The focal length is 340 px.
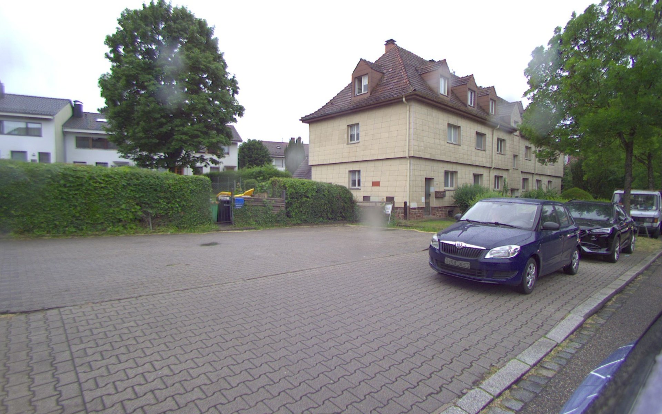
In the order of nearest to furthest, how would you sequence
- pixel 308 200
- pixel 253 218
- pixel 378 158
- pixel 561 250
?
pixel 561 250
pixel 253 218
pixel 308 200
pixel 378 158

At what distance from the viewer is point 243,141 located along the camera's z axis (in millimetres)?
53465

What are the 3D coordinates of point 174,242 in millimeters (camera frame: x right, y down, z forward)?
(-4162, 1038, 9370)

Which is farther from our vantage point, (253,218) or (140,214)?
(253,218)

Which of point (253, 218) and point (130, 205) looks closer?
point (130, 205)

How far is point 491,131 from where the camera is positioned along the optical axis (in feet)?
76.9

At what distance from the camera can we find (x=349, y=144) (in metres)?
20.4

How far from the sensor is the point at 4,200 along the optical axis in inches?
359

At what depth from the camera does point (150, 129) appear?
2619 cm

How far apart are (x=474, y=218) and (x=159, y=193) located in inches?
398

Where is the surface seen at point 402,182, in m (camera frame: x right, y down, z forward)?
(3.96, -1.04, 17.91)

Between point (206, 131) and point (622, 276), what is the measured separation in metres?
30.9

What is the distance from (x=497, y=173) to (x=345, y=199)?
13.3 meters

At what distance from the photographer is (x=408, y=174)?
17.5m

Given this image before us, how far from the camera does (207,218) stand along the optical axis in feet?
42.3

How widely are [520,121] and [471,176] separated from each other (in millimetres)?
6177

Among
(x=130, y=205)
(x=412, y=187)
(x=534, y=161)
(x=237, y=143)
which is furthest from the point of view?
(x=237, y=143)

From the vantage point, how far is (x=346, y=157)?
2065cm

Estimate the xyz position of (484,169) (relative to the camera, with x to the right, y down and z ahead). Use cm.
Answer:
(1066, -220, 2317)

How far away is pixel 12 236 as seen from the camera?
30.1ft

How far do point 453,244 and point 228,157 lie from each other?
135 feet

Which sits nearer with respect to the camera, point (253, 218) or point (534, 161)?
point (253, 218)

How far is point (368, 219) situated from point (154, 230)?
10154 millimetres
